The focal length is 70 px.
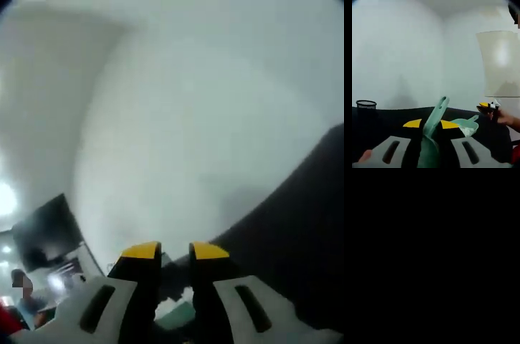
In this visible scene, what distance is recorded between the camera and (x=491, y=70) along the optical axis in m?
0.551

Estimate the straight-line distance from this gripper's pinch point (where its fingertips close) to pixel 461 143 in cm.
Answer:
8.2

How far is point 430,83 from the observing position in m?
0.777

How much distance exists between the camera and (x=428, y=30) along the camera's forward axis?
29.34 inches

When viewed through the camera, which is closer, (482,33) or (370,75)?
(370,75)

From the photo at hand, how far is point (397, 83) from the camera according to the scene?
0.507 metres

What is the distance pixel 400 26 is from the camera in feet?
1.569

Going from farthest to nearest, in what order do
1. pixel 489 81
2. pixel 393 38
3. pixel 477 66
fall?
pixel 477 66, pixel 489 81, pixel 393 38

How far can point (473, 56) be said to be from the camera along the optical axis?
0.688m

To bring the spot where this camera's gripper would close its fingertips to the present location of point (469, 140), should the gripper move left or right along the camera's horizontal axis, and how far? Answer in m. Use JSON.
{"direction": "right", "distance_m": 0.045}

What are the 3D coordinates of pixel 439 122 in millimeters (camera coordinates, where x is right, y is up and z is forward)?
(6, -57, 100)

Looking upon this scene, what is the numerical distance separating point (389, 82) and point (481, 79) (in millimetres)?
788

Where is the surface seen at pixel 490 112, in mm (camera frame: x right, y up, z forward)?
(303, -152, 301)

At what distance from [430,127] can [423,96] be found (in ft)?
2.073

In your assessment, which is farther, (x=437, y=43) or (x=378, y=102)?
(x=437, y=43)

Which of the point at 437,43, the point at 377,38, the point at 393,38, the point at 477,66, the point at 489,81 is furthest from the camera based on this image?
the point at 437,43

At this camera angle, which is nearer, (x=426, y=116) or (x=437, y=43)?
(x=426, y=116)

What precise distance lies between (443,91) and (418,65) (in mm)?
439

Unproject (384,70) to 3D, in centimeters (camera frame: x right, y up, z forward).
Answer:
(-36.3, 10.2, 42.8)

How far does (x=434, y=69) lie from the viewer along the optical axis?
82.4cm

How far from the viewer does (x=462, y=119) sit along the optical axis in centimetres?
32.9

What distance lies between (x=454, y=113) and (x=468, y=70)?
455mm

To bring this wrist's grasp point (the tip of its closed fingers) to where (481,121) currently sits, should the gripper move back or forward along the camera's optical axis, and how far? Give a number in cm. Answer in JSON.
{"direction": "forward", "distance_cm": 21.9}

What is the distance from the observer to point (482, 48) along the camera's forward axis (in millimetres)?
622

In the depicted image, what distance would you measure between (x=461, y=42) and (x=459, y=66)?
0.344 metres

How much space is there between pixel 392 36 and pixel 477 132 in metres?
0.831

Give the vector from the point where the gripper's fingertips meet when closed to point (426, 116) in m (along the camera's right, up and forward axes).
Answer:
(-0.045, -0.153, 0.323)
